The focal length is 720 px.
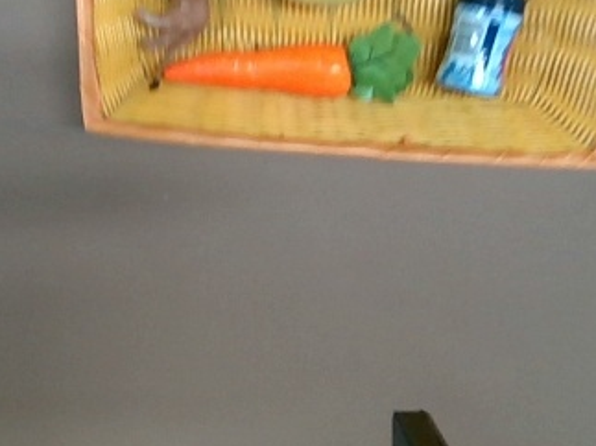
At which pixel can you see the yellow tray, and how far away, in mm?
(561, 133), 563 mm

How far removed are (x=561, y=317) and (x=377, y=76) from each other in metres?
0.288

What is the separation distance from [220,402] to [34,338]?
0.177m

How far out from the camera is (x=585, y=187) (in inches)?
24.36

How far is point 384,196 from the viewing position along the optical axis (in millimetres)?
605

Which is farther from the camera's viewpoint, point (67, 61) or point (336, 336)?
point (336, 336)

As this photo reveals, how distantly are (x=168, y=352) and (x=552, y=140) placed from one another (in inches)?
14.35

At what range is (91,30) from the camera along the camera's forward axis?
47.6 centimetres

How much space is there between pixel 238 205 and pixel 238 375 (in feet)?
0.528

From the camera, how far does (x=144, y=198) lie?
0.586 metres

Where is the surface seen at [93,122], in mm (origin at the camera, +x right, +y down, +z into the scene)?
(-146, -71, 494)

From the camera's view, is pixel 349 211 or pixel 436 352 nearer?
pixel 349 211

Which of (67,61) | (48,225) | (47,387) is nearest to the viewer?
(67,61)

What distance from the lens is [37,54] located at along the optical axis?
21.12 inches

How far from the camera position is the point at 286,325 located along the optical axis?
638mm

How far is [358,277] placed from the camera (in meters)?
0.628

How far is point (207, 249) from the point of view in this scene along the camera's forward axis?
0.607 metres

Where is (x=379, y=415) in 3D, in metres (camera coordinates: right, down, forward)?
(0.073, 0.175, 0.679)
